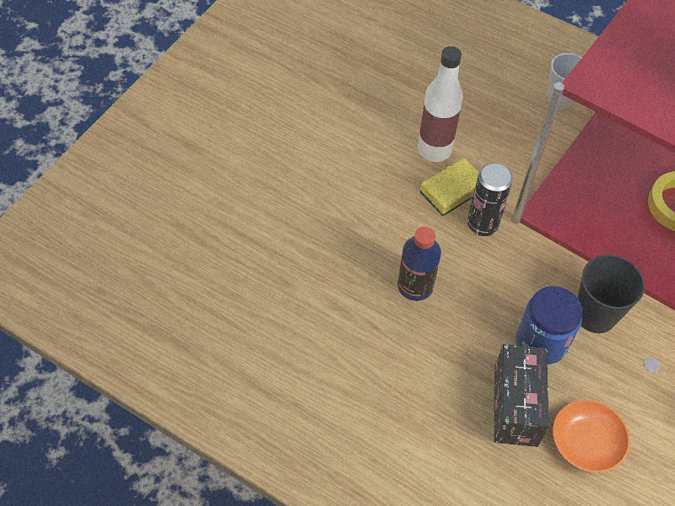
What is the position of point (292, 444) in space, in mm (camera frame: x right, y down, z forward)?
(-64, 273, 1381)

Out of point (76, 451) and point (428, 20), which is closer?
point (428, 20)

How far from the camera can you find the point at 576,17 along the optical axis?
3.166 meters

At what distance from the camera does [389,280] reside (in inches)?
60.29

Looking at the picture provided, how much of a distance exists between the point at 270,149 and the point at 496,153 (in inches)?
15.34

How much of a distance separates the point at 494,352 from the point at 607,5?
2.088m

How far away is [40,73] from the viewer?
9.753 feet

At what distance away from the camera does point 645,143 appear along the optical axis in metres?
1.678

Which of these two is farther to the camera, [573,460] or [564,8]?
[564,8]

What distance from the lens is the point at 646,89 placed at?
4.349 ft

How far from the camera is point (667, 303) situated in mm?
1513

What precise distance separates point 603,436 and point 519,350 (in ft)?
0.577

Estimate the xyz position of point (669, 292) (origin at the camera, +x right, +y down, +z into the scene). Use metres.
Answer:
(0.520, 0.061, 1.519)

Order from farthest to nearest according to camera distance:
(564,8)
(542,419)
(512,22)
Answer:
(564,8)
(512,22)
(542,419)

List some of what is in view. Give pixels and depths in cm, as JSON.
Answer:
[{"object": "cup", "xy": [609, 289], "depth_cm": 149.7}, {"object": "can", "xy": [489, 199], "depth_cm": 149.0}]

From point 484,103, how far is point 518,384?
587mm

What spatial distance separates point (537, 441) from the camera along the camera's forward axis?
4.500ft

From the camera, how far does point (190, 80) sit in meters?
1.744
